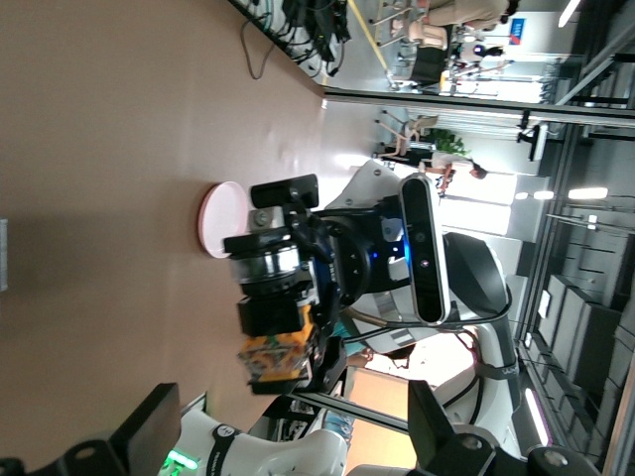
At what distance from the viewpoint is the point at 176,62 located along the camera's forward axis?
27.31 inches

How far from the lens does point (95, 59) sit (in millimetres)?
546

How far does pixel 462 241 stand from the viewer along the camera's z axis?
381 mm

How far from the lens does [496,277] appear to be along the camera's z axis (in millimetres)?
381

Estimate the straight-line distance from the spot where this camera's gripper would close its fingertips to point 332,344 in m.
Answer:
0.130

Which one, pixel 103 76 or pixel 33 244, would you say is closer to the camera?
pixel 33 244

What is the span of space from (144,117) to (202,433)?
2.325 feet

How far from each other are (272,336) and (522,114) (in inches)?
45.97

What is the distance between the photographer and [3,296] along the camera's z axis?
480mm

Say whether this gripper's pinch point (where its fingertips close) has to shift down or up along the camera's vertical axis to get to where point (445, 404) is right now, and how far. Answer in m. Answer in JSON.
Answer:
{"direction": "down", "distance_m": 0.147}

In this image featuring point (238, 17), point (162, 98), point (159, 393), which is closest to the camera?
point (159, 393)

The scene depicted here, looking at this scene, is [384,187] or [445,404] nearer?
[384,187]

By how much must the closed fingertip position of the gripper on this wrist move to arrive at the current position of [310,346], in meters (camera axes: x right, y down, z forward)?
(0.003, 0.007, 0.090)

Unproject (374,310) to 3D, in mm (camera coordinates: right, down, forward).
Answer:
(46, 58, 328)

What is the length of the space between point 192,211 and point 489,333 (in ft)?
2.059

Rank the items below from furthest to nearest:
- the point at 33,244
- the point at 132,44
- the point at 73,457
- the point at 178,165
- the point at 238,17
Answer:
the point at 238,17
the point at 178,165
the point at 132,44
the point at 33,244
the point at 73,457

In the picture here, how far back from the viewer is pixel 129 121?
2.036 ft

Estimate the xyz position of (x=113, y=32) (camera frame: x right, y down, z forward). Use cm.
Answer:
(-30.7, -31.2, 56.5)

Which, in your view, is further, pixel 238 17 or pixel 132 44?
pixel 238 17

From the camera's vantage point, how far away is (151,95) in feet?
2.146

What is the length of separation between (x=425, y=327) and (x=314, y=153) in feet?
3.903

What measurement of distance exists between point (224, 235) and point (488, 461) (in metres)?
0.888

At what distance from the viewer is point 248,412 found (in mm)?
1284

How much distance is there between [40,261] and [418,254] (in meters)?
0.508

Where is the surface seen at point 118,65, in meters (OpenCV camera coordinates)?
(-0.309, -0.270, 0.583)

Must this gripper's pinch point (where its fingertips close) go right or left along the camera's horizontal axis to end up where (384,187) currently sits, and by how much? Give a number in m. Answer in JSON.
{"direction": "right", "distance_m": 0.066}

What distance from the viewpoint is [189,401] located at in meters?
0.929
